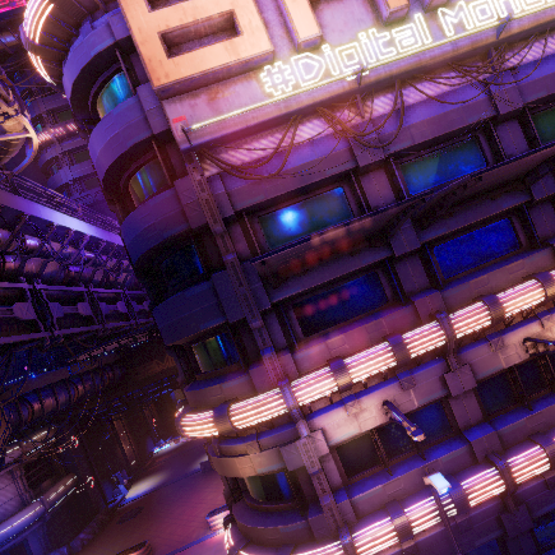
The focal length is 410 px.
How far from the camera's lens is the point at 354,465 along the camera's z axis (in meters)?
12.8

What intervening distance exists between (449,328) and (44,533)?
117ft

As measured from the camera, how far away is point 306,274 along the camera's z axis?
1250cm

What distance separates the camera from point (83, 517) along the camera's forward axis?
37.6 metres

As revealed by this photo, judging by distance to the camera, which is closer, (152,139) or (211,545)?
(152,139)

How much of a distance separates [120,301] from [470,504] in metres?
23.3

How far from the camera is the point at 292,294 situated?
12.5 meters

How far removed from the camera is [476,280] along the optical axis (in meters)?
12.4

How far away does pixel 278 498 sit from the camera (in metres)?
13.2

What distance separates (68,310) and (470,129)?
64.2 feet

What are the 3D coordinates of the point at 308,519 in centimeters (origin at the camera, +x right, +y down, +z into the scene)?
(97, 713, 1189)

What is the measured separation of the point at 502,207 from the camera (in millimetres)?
12488

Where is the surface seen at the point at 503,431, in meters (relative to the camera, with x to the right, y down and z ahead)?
(7.17, 4.88, 12.08)

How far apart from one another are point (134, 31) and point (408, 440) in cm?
1428

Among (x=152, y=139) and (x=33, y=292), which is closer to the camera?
(x=152, y=139)

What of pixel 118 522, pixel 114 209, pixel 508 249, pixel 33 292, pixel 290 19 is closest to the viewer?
pixel 290 19

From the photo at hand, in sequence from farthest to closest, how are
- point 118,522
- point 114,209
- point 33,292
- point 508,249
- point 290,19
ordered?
point 118,522 → point 33,292 → point 114,209 → point 508,249 → point 290,19

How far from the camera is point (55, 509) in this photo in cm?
3429

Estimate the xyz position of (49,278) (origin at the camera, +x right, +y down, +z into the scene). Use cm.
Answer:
(-1095, 8, 2144)

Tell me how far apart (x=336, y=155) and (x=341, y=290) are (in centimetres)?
429

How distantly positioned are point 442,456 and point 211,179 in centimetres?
1105

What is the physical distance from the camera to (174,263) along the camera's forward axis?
13987 mm

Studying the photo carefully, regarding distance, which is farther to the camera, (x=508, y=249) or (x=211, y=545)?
(x=211, y=545)
